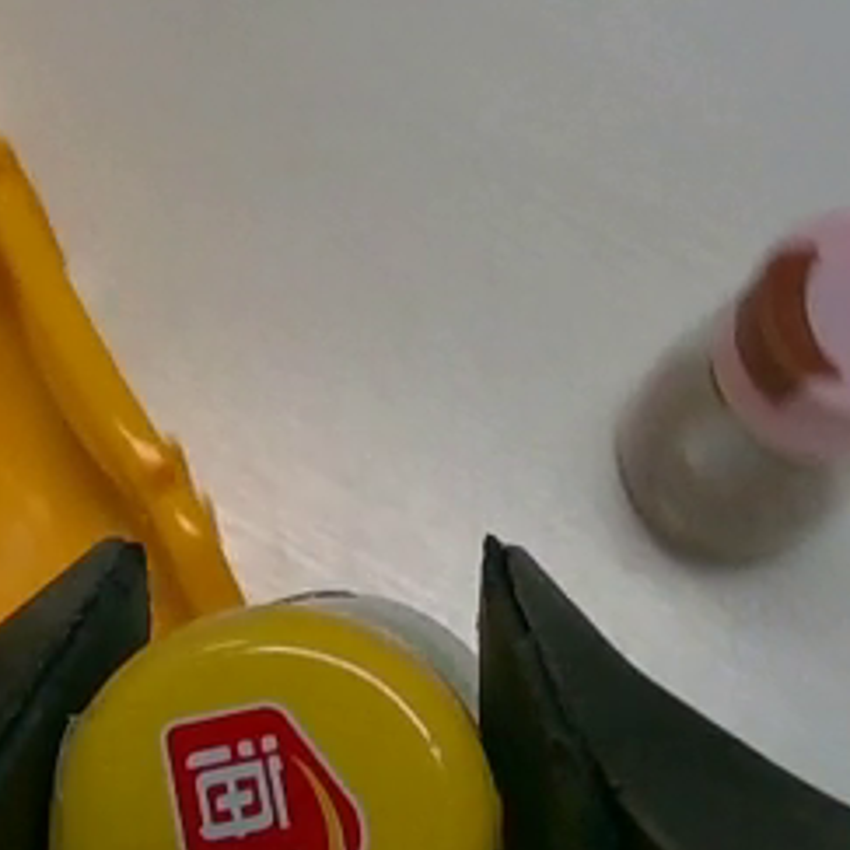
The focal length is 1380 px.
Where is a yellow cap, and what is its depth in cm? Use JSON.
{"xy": [274, 806], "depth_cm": 9.7}
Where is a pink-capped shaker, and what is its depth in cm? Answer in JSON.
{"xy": [771, 411], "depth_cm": 29.9}
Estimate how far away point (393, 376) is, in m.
0.39
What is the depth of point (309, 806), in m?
0.10
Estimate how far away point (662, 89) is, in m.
0.43
